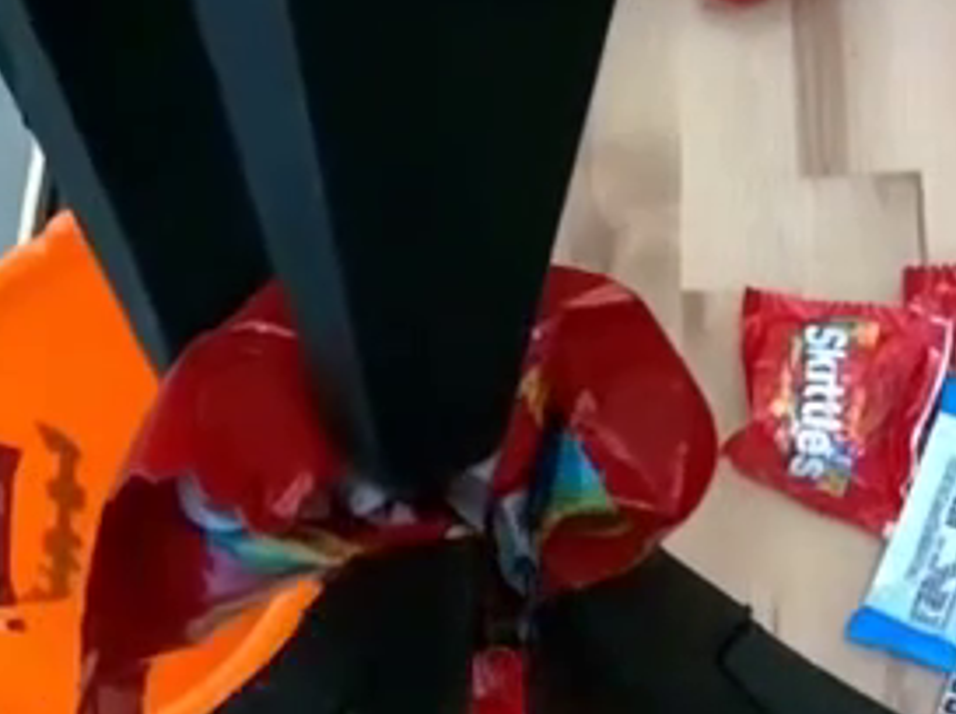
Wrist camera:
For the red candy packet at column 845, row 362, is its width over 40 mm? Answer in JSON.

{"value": true}

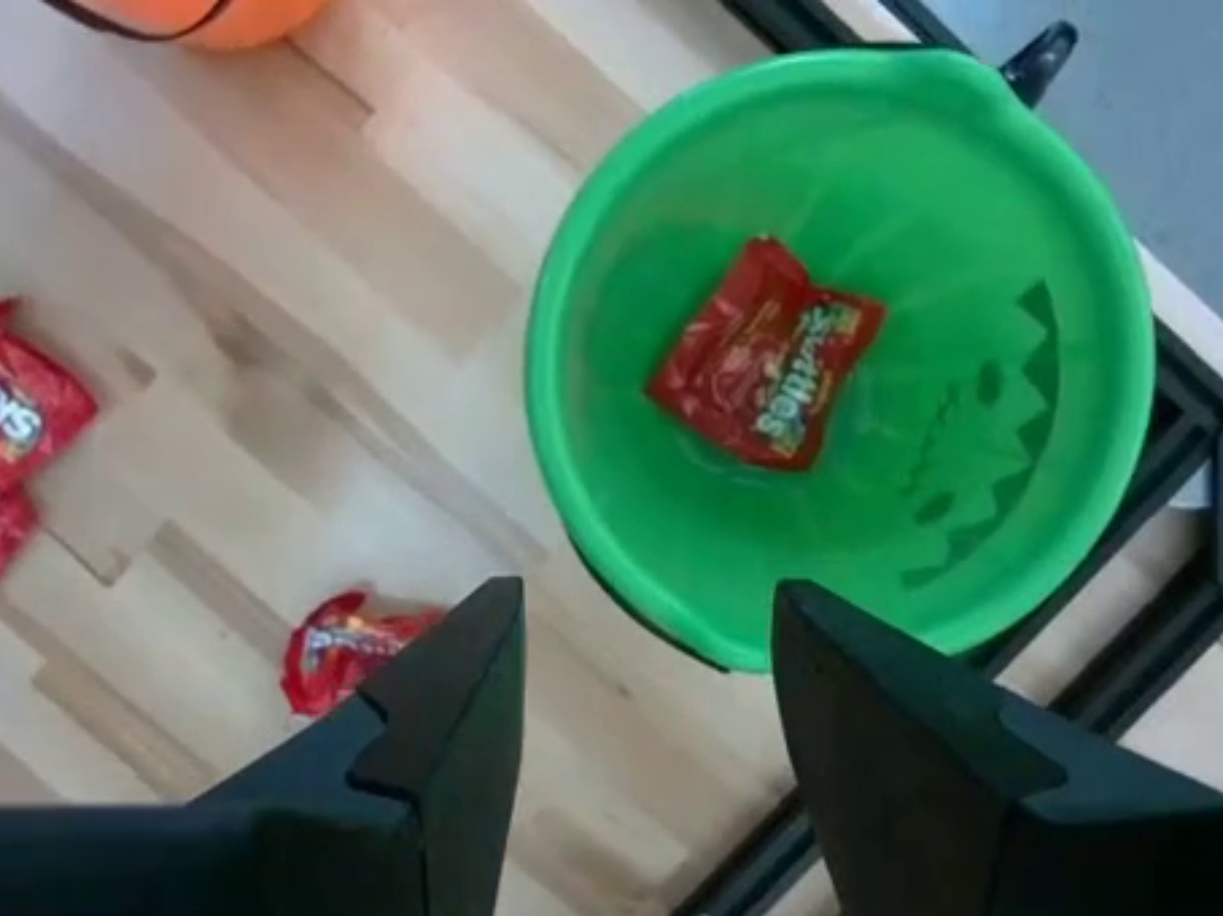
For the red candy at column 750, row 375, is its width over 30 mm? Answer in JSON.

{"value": true}

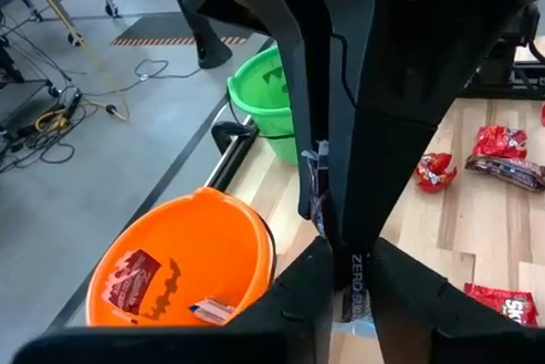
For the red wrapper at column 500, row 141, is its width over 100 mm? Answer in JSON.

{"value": false}

